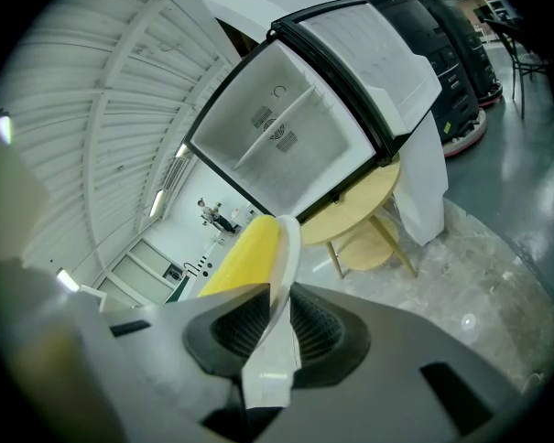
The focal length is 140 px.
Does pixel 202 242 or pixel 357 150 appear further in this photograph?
pixel 202 242

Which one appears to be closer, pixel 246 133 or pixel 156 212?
pixel 246 133

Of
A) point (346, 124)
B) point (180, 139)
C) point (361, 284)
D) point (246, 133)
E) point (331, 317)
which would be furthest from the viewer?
point (180, 139)

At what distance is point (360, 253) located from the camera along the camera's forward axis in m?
0.695

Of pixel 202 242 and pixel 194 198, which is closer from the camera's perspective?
pixel 194 198

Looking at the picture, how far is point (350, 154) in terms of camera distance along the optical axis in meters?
0.434

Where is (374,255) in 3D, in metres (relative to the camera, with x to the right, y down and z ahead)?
(0.503, 0.182, 0.617)

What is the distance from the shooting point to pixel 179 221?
14.670 ft

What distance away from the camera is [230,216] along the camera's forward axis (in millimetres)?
4190

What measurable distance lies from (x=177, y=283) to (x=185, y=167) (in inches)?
146.40

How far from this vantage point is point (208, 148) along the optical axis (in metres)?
0.391

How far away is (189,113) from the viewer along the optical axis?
209.5cm

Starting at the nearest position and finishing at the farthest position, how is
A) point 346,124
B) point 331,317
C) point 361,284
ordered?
point 331,317 < point 346,124 < point 361,284

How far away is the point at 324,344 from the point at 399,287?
0.943 meters

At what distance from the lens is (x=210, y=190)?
387.2 cm

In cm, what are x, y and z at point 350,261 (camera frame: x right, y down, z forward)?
(41.6, 23.0, 71.6)

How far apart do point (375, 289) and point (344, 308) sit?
963 millimetres

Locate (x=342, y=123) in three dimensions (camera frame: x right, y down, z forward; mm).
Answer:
(204, -309, 350)

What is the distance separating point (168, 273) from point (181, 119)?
4510 millimetres

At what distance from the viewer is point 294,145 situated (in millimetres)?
532

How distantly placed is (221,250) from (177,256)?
8.726 feet

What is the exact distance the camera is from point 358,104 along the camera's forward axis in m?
0.246

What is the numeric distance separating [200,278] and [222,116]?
244.8 centimetres
